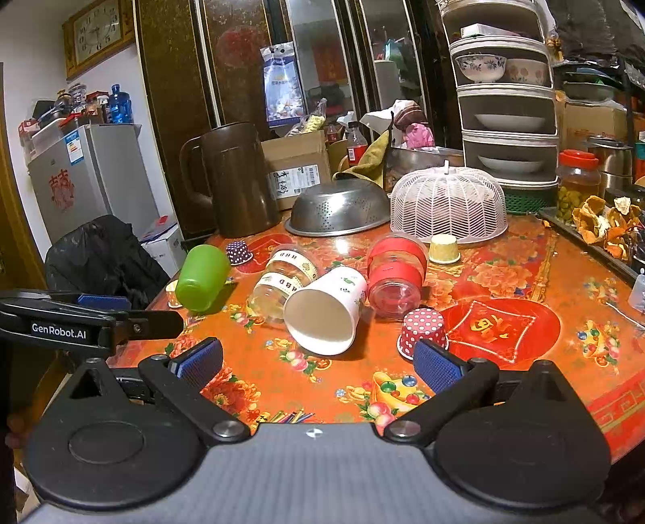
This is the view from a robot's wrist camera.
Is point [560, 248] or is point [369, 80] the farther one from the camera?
Point [369, 80].

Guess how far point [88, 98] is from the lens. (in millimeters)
Approx. 1188 millimetres.

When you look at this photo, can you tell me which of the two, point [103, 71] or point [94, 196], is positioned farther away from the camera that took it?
Point [103, 71].

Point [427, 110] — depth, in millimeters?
Approx. 1127 millimetres.

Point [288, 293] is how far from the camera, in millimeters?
Approx. 320 millimetres.

